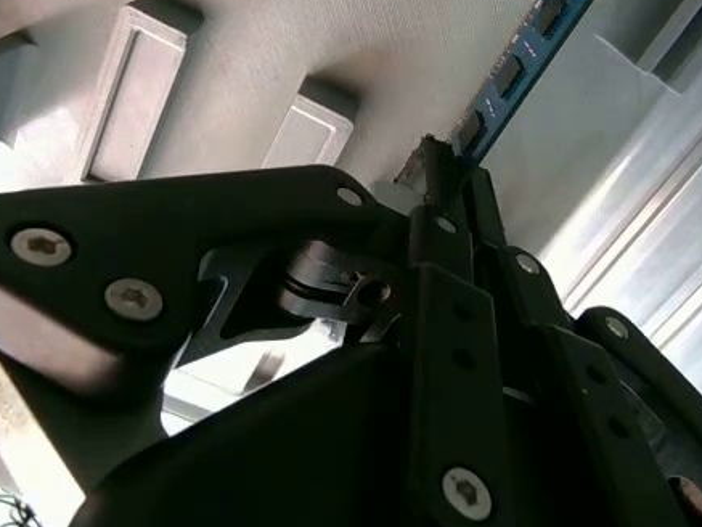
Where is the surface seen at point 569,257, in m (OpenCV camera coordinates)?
(0.073, -0.002, 0.208)

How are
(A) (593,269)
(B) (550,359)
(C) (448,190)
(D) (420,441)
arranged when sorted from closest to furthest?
(D) (420,441) → (B) (550,359) → (C) (448,190) → (A) (593,269)

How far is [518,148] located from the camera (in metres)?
0.183

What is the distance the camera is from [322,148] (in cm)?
17.6

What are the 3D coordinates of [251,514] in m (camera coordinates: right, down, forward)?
(-0.010, 0.024, 0.064)

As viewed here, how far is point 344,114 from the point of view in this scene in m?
0.171

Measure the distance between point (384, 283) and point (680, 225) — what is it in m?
0.135

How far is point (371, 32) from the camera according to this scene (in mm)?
167

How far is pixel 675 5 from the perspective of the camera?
138mm

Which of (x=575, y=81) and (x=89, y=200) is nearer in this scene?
(x=89, y=200)

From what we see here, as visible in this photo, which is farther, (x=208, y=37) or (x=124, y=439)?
(x=208, y=37)

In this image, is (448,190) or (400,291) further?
(448,190)

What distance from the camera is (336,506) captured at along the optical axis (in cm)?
6.8

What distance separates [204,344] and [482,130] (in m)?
0.082

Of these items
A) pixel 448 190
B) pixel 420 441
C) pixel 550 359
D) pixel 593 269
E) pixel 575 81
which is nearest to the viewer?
pixel 420 441

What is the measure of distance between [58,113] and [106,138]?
0.066 feet

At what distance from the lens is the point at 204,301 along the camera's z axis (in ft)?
0.333

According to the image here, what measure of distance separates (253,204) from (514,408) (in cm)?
5.2

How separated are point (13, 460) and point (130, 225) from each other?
32 mm

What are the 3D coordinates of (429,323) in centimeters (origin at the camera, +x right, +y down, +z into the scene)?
(1.1, 0.8, 8.8)

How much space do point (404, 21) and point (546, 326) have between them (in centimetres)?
9.9

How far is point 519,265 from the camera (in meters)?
0.125

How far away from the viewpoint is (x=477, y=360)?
8.6 centimetres
